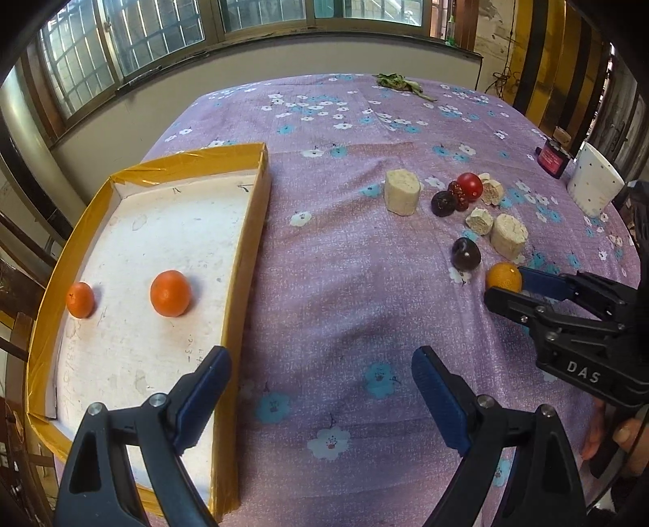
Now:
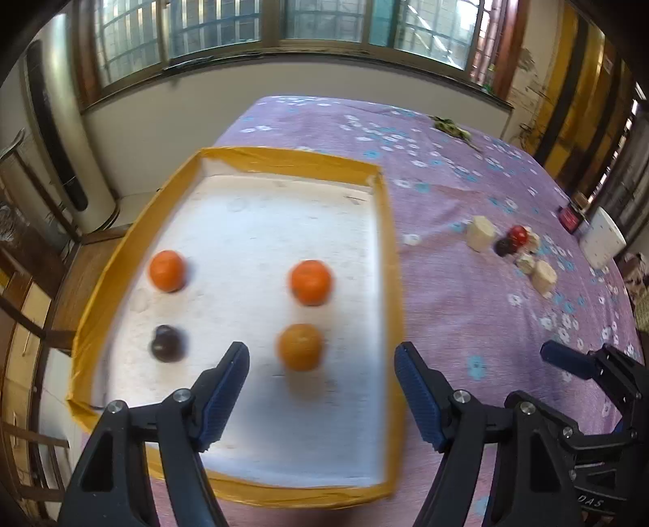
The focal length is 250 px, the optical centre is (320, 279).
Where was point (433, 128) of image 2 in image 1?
[376, 86]
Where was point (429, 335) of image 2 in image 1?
[306, 339]
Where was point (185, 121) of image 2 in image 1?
[148, 132]
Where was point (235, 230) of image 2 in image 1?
[133, 249]
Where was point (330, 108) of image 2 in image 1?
[255, 91]
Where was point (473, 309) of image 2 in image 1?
[383, 297]
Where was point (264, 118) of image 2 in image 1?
[189, 120]
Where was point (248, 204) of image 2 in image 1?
[147, 219]
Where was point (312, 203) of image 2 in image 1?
[201, 203]
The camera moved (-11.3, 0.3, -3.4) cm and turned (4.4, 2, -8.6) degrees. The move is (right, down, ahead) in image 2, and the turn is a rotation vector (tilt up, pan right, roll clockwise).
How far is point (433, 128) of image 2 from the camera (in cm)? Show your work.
Match in image 1: (376, 86)
Lens distortion: too large to triangulate
Estimated depth ~ 49.5 cm
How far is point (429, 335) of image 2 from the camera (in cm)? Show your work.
Match in image 1: (306, 339)
Lens distortion: too large to triangulate
Estimated depth ~ 19.3 cm
